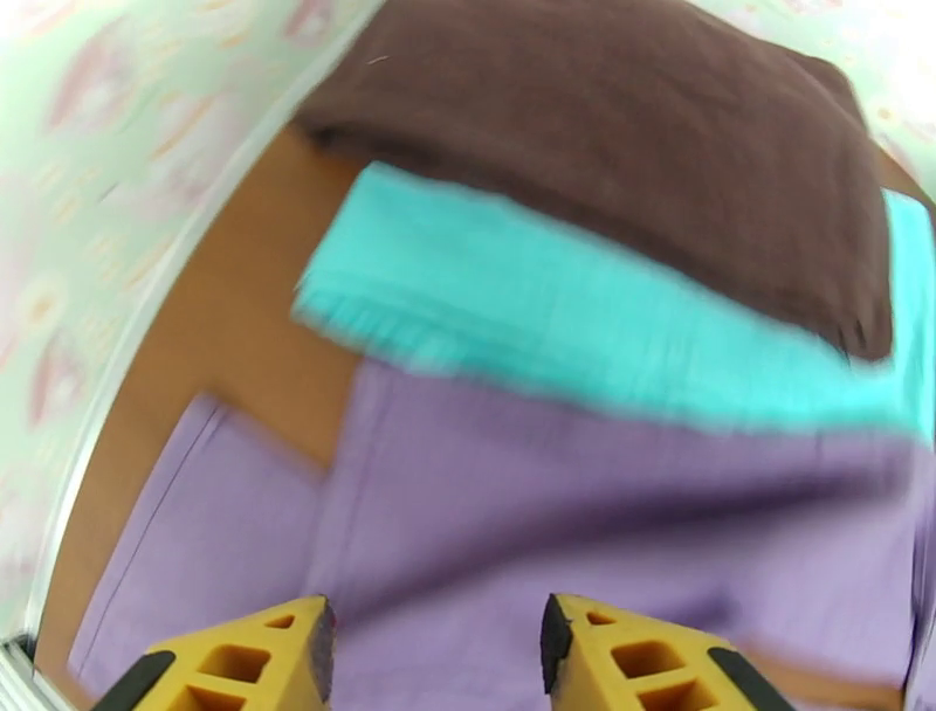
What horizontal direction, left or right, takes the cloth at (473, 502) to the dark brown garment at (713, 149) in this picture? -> Right.
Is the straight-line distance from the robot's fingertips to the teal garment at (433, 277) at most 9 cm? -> No.
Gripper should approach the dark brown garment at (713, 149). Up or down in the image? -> Up.
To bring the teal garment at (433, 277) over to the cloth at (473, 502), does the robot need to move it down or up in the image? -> Down.
